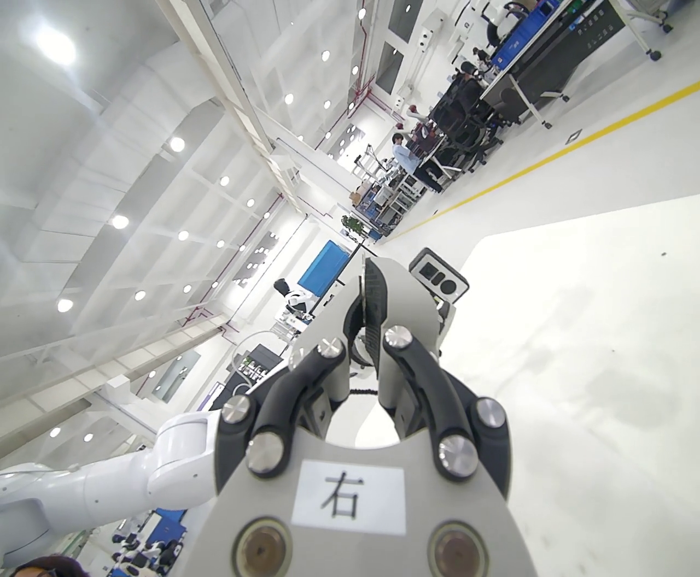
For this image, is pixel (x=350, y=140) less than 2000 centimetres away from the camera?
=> Yes.
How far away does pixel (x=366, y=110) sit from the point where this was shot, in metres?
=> Roughly 6.361 metres.
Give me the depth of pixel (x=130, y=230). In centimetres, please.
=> Approximately 360.7 centimetres.
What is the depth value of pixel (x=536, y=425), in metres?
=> Roughly 0.260 metres from the viewpoint.
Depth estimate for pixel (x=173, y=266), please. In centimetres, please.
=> Approximately 479.4 centimetres.
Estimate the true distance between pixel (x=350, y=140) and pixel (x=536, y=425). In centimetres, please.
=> Around 693.4 centimetres, point to point.
